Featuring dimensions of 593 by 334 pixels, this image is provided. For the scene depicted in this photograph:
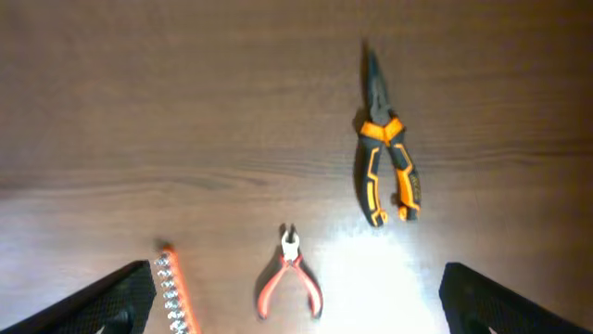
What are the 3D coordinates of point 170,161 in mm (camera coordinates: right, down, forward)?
(-121, -4, 293)

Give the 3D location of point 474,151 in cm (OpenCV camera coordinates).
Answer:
(18.4, -1.4, 30.3)

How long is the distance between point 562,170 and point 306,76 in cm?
28.7

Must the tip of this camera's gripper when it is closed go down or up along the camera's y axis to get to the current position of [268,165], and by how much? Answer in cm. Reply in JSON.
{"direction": "up", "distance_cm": 3.5}

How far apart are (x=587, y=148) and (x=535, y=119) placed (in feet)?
0.229

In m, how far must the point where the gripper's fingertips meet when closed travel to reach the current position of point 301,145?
0.207

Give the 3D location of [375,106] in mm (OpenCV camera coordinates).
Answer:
(74, -54, 271)

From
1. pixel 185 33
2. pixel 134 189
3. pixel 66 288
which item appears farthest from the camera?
pixel 66 288

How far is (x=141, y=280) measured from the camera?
89 mm

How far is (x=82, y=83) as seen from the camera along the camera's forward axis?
0.895 feet

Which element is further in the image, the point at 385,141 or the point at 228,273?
the point at 228,273

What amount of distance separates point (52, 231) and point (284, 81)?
281 mm

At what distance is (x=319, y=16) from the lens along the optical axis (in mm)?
268

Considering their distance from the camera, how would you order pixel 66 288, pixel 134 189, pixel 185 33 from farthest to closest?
1. pixel 66 288
2. pixel 134 189
3. pixel 185 33

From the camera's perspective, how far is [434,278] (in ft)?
1.105

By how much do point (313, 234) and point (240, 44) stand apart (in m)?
0.200

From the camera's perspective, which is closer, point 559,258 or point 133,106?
point 133,106

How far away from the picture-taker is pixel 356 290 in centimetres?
33.6

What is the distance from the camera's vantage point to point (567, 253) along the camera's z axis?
33.7cm

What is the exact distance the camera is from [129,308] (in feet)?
0.270

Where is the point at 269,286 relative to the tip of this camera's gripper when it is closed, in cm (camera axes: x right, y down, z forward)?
(-2.6, 9.2, 22.2)

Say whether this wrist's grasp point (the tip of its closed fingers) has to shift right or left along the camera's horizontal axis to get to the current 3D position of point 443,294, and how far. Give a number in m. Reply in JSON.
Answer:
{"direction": "right", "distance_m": 0.047}

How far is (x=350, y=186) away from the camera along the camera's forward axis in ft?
1.005

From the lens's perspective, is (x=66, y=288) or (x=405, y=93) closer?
(x=405, y=93)

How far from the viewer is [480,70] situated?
0.284 meters

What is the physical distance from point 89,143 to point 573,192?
49.8cm

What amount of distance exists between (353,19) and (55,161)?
313 millimetres
